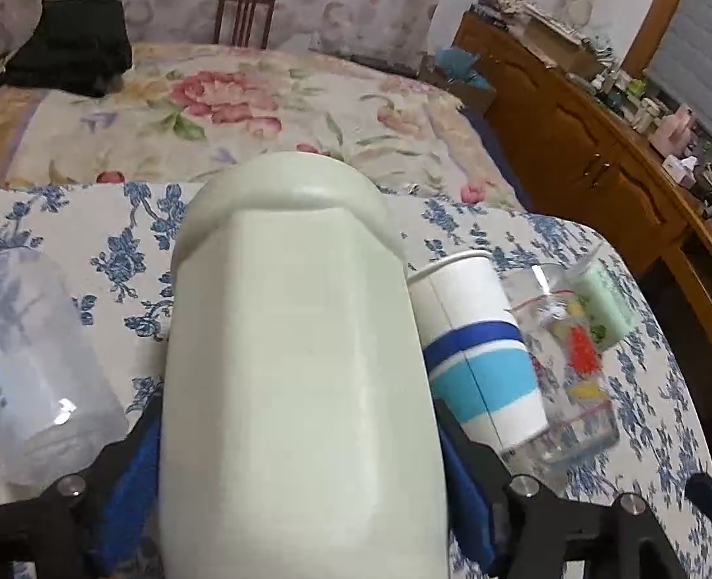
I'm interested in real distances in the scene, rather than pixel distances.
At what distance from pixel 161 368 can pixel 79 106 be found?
0.818 meters

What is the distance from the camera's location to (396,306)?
115mm

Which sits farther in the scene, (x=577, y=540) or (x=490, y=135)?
(x=490, y=135)

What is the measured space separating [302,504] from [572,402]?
0.490ft

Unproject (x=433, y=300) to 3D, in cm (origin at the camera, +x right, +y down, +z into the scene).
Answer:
(3.2, 0.4, 16.6)

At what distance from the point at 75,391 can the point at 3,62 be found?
1.169 meters

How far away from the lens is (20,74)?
58.6 centimetres

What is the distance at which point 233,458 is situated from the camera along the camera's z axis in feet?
0.245

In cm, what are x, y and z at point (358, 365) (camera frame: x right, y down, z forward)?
(0.1, 1.7, 9.2)

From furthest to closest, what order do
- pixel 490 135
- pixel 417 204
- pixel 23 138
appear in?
pixel 490 135 > pixel 23 138 > pixel 417 204

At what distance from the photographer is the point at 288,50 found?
1657 millimetres

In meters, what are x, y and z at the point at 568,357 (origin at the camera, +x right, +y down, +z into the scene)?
(0.105, 0.032, 0.177)

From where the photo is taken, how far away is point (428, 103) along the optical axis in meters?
1.124

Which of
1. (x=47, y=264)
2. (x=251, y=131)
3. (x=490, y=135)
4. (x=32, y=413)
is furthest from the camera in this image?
(x=490, y=135)

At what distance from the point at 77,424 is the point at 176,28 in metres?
1.882

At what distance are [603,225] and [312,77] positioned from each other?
41.56 inches

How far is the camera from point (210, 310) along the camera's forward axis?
99 millimetres

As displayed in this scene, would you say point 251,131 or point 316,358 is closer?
point 316,358

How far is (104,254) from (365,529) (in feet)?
0.638

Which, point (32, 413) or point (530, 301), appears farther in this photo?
point (530, 301)

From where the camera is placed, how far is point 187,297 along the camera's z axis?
107 mm

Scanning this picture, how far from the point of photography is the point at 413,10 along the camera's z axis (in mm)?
1590

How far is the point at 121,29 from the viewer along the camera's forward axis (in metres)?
0.718
